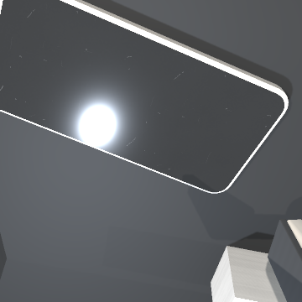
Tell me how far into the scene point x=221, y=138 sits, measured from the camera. 189 millimeters
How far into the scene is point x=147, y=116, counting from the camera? 184 millimeters
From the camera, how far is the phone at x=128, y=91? 177 millimeters
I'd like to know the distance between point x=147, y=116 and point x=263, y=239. 116 millimeters
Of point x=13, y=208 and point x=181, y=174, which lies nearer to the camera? point x=181, y=174
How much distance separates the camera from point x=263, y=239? 237 millimeters
